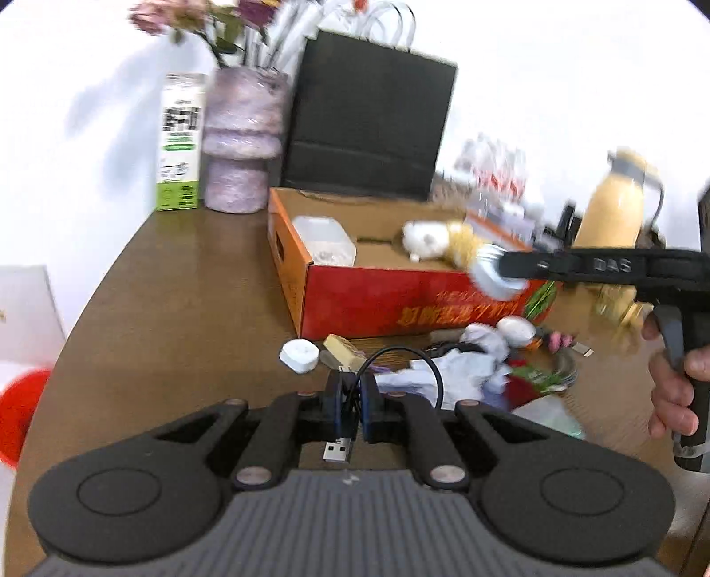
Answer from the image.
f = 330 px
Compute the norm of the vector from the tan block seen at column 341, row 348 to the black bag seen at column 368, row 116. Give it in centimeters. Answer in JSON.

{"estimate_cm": 40.4}

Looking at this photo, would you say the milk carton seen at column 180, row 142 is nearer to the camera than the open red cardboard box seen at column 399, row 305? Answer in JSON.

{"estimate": false}

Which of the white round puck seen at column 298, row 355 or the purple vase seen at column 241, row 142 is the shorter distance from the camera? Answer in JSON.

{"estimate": "white round puck"}

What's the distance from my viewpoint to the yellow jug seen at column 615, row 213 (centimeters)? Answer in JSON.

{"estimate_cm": 49.9}

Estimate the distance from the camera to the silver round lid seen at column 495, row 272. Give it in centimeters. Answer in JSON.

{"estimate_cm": 20.9}

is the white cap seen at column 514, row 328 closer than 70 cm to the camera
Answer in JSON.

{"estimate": true}

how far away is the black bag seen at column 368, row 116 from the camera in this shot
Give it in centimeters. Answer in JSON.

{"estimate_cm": 47.7}

